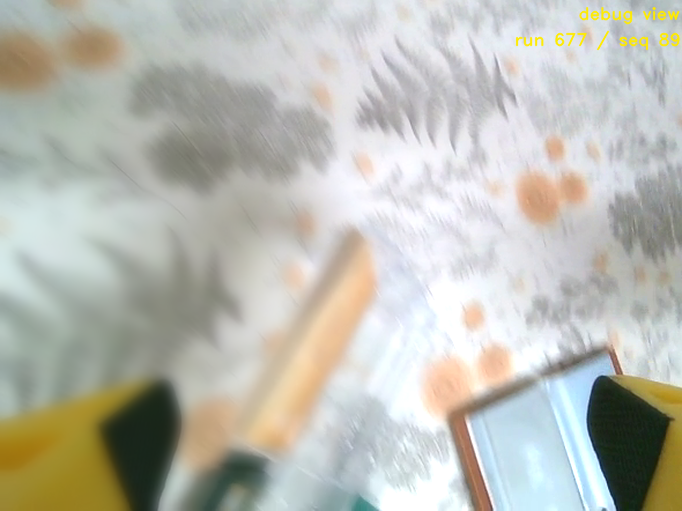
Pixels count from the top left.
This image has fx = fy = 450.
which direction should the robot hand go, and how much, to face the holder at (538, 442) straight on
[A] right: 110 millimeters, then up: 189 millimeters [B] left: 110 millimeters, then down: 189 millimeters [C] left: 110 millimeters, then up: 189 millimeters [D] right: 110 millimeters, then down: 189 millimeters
D

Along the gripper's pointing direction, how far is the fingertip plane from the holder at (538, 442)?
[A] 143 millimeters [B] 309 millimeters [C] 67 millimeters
A

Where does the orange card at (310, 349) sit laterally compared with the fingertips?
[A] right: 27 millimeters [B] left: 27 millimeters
B

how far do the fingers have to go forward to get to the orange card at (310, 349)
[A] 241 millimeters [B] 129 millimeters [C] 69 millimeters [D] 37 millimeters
C

